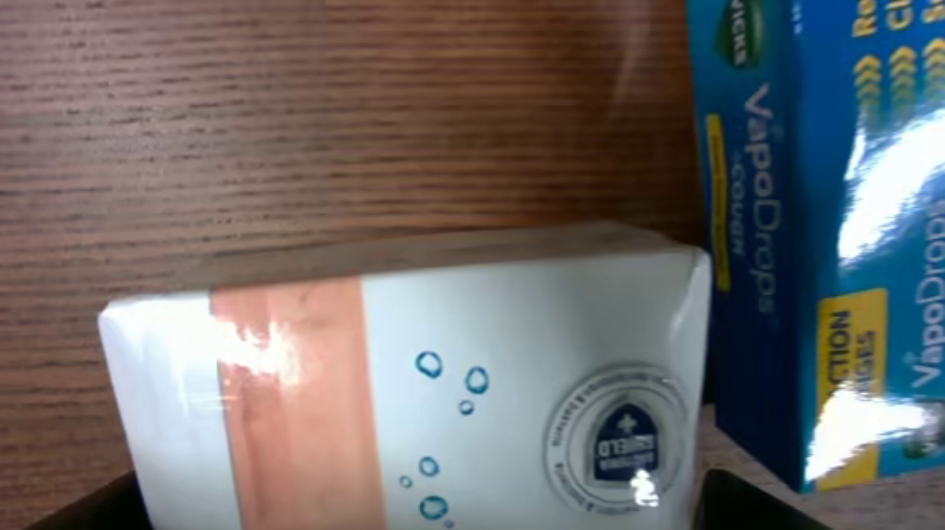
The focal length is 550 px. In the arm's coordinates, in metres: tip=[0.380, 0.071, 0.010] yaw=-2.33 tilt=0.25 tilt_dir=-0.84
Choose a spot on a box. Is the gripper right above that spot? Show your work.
Box: at (834, 99)
Spot straight below the gripper: (430, 497)
Gap right in the image ≈ 0.054 m
Gap up in the image ≈ 0.065 m
Image right, in the arm's axes = (cos(yaw), sin(yaw)) = (cos(-2.33), sin(-2.33)) = (-0.688, -0.725)
Image up, in the arm's axes = (-sin(yaw), cos(yaw)) = (0.725, -0.688)
Move = gap right · image right + gap up · image up = 0.054 · (-0.688, -0.725) + 0.065 · (0.725, -0.688) = (0.010, -0.084) m
Target = tip + move = (0.380, 0.071) + (0.010, -0.084) = (0.390, -0.013) m
Length of the move = √(0.010² + (-0.084)²) = 0.085 m
Lined up (within 0.02 m)? 0.085 ≥ 0.02, so no
